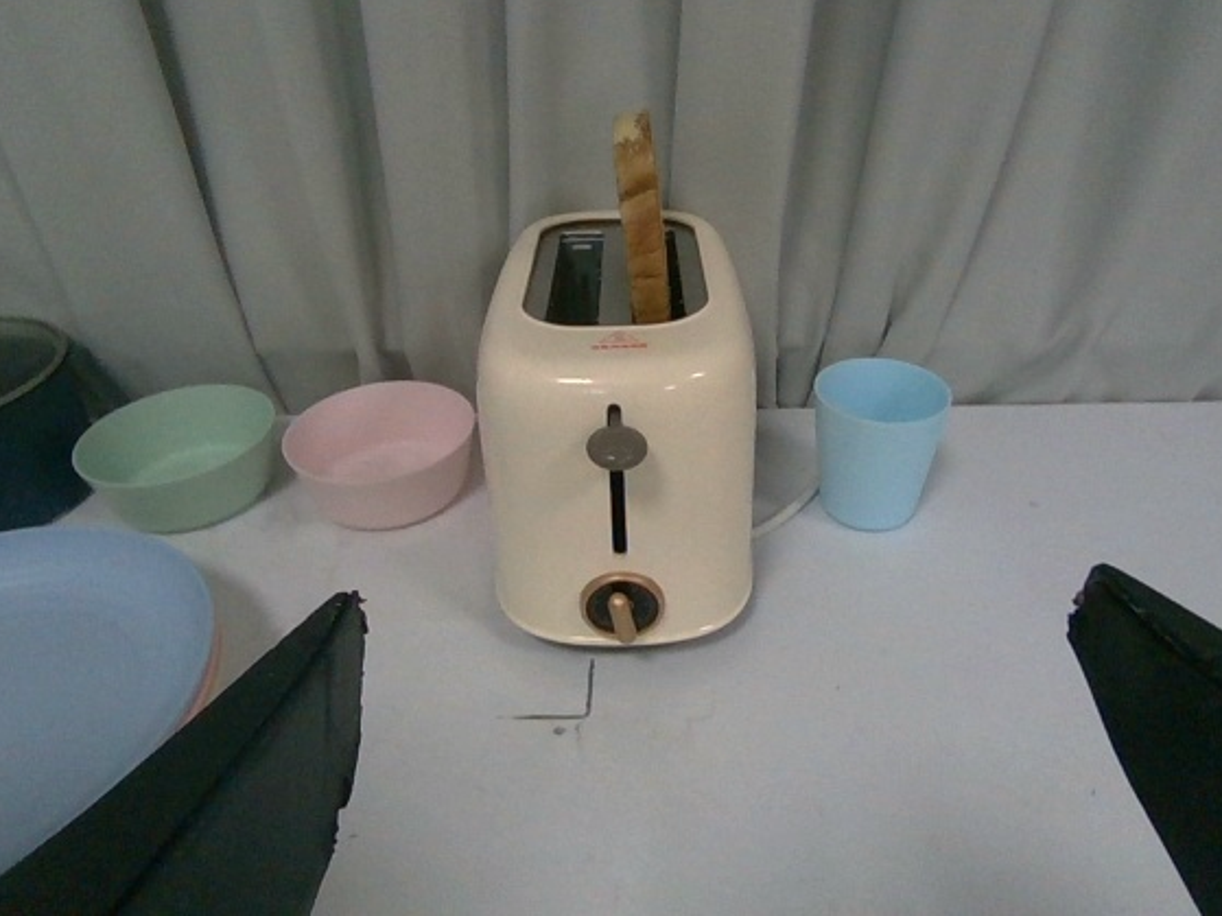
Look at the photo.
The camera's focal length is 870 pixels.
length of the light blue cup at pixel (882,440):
10.4 cm
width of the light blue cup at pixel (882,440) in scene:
6.6 cm
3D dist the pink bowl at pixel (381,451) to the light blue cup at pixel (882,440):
33.1 cm
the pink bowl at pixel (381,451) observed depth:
59.9 cm
